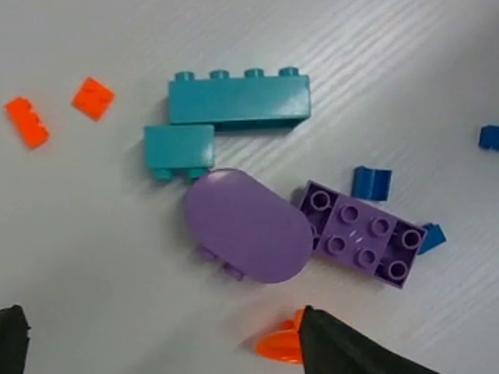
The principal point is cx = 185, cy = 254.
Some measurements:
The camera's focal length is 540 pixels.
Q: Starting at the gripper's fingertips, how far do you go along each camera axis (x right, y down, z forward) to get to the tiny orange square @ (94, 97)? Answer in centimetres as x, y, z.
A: -3.8, -9.7, 12.1
